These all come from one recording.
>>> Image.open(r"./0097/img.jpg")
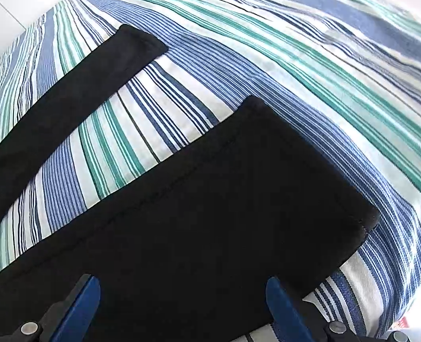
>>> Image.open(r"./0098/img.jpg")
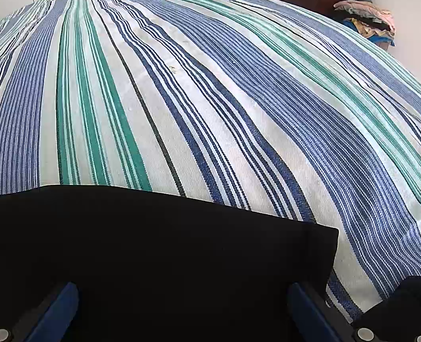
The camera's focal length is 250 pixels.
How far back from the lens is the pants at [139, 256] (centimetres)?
9.7 cm
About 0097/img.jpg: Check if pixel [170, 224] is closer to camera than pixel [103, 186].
yes
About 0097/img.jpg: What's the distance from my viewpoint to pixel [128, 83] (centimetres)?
27.6 cm
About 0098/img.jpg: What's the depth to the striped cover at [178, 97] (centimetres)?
15.9 cm
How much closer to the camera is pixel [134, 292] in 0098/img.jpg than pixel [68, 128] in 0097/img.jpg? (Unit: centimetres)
18.2 cm
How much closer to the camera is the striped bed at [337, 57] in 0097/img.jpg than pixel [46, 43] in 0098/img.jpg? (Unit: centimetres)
4.2 cm
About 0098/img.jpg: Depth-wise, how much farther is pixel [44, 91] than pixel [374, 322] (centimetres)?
9.4 cm
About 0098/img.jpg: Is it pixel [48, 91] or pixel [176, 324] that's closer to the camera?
pixel [176, 324]
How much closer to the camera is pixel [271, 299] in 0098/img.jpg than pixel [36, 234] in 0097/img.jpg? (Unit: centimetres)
11.5 cm
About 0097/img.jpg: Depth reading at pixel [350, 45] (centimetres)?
21.7 cm
